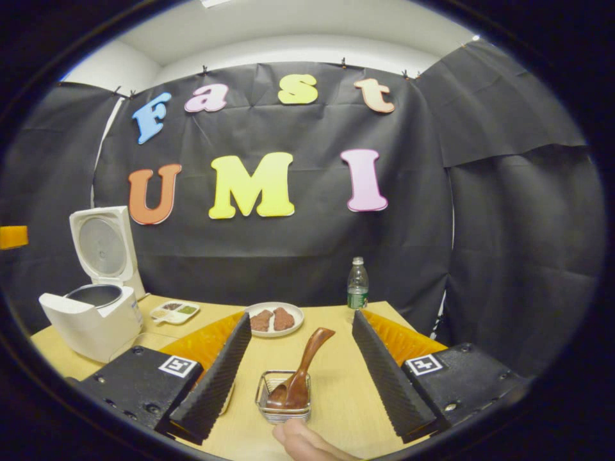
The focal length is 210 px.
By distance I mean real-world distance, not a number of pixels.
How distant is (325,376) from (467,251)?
805 mm

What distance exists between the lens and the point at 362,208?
2.756ft

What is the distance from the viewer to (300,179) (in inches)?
33.38

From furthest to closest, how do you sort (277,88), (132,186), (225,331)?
(277,88)
(132,186)
(225,331)

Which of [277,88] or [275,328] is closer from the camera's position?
[275,328]

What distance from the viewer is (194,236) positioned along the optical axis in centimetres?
79.6

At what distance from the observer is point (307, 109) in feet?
2.76

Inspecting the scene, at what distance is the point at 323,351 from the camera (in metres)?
0.43

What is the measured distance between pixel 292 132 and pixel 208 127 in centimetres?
42.2

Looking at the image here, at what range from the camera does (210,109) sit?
2.630 ft

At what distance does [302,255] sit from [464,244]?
735 millimetres

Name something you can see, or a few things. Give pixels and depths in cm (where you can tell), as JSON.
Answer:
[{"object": "pale wooden table", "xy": [336, 396]}, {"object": "small white sectioned dish", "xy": [174, 311], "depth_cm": 56.4}, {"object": "green label", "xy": [357, 291], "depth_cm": 56.2}, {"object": "brown wooden spoon", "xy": [300, 371], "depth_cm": 24.1}]

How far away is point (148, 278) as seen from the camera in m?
0.74

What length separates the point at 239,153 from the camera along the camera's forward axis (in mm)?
833

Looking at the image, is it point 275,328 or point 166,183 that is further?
point 166,183

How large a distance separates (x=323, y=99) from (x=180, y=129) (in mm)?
753

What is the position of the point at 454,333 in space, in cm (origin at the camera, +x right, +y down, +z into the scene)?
(73.6, 56.8, 69.4)

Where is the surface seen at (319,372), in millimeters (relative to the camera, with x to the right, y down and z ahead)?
(32, 351, 347)
